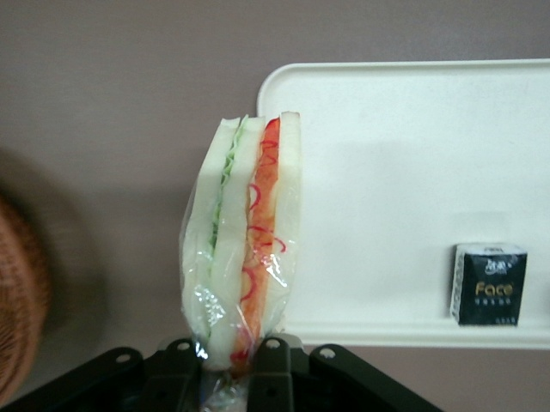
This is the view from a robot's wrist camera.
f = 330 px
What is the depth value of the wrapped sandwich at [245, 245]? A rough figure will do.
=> 0.13 metres
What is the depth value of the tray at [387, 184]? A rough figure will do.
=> 0.31 metres
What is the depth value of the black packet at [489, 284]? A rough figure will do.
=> 0.31 metres
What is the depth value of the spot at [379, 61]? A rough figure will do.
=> 0.29 metres
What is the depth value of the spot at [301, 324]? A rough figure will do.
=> 0.35 metres
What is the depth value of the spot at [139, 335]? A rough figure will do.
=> 0.36 metres
